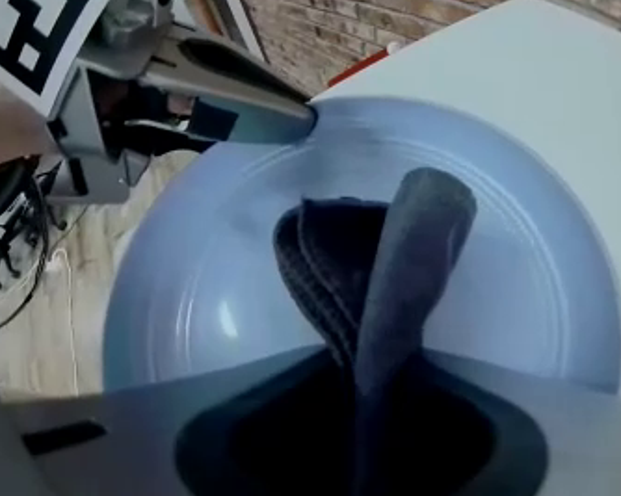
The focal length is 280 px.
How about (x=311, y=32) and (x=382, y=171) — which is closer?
(x=382, y=171)

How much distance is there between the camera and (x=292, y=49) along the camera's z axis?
107.1cm

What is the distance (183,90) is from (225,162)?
0.213ft

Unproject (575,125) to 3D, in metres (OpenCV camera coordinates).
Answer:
(0.205, -0.092, 0.146)

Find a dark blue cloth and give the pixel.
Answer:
[385, 248]

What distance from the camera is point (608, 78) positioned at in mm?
148

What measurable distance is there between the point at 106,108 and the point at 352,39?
0.820 metres

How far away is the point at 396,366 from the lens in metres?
0.090

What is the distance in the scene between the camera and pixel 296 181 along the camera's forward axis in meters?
0.185

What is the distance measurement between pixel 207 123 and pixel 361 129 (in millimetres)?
94

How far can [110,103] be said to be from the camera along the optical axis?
11.7 centimetres

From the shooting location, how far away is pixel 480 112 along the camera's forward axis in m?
0.176

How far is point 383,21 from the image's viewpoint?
0.535 meters

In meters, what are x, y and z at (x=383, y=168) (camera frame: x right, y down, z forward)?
(0.046, -0.050, 0.168)

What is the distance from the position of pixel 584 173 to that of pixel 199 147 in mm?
270

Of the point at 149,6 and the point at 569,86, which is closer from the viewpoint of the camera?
the point at 149,6

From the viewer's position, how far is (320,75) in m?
1.023

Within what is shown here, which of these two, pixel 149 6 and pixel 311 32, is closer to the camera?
pixel 149 6
